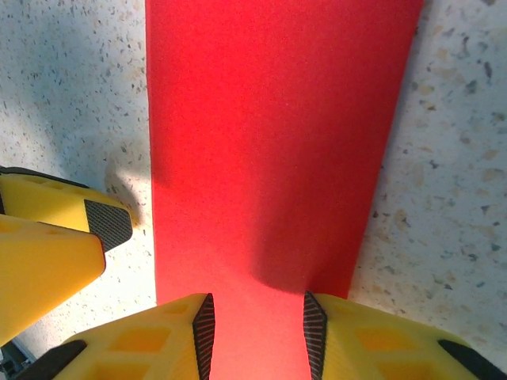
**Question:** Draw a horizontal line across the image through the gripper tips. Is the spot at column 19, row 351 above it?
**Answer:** No.

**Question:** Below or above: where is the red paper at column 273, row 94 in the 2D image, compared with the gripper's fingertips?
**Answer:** The red paper at column 273, row 94 appears above the gripper's fingertips in the 2D image.

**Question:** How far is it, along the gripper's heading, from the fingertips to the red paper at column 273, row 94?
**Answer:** Estimated 0.029 metres.

